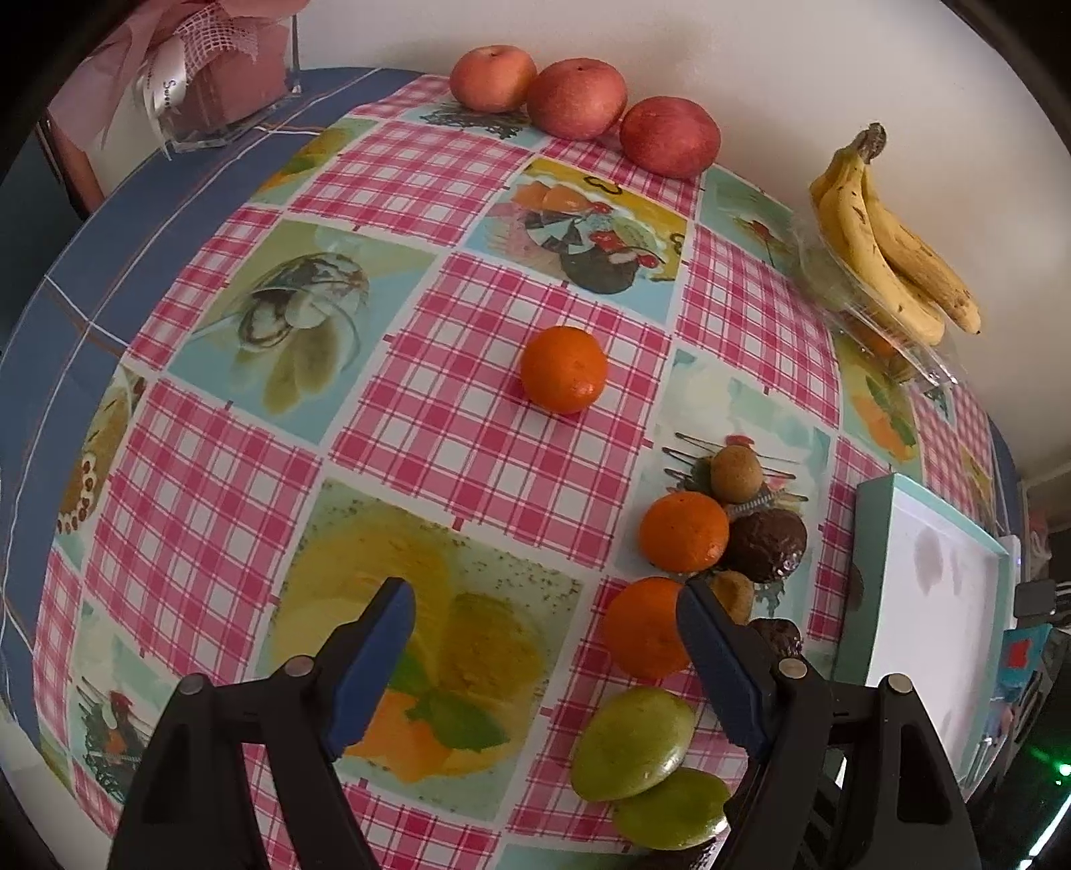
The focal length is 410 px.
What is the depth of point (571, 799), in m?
0.133
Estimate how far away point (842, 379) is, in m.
0.220
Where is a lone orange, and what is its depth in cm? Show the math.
Position in the image: (564, 370)
Edges: (524, 350), (603, 390)
Span in pixels = sqrt((603 - 524)^2 + (390 - 350)^2) = 89 px
Physical span ≈ 3.5 cm
Distance = focal length * physical span / span in pixels = 410 * 3.5 / 89 = 16.1 cm
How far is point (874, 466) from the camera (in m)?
0.205
